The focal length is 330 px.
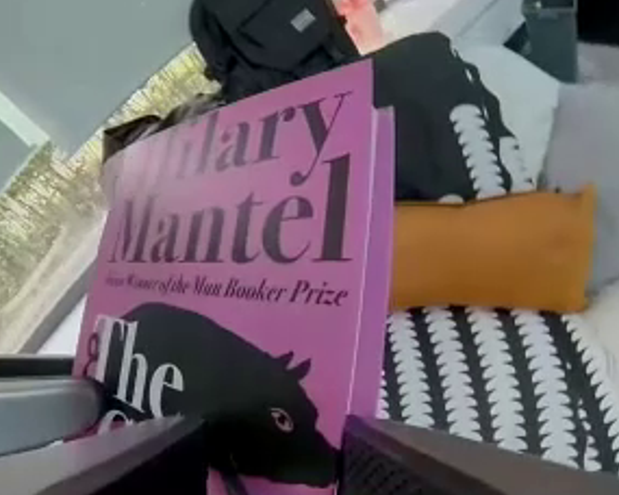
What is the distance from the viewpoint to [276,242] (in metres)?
0.108

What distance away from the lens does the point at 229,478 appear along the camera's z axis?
9.6cm

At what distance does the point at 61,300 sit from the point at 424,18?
1385mm

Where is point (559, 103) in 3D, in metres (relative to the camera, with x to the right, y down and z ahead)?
(0.396, -0.224, 0.436)

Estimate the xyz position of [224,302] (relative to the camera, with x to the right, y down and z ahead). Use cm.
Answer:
(-2.9, 1.9, 11.0)

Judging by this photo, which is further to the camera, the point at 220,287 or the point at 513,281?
the point at 513,281

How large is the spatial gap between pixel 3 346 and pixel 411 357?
1.184m

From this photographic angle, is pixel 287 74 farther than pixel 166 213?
Yes

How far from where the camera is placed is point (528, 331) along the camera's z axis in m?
0.435

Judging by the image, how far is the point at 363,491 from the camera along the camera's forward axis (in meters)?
0.078

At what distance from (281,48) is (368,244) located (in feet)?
2.438

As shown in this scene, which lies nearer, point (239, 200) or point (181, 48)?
point (239, 200)

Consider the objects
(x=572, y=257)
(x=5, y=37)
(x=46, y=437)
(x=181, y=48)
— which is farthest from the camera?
(x=181, y=48)

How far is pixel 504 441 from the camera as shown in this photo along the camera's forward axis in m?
0.383

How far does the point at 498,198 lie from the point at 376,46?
2.349 ft

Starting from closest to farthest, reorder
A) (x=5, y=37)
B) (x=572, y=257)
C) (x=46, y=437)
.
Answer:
(x=46, y=437) < (x=572, y=257) < (x=5, y=37)

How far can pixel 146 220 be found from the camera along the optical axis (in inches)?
5.22

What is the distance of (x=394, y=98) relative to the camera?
1.651 ft

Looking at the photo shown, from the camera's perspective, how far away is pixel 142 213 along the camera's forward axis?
135mm

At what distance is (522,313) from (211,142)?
50.8cm

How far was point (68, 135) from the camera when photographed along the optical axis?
61.8 centimetres

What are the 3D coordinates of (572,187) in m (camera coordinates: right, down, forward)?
(0.390, -0.088, 0.423)

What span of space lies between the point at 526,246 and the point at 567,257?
0.060m
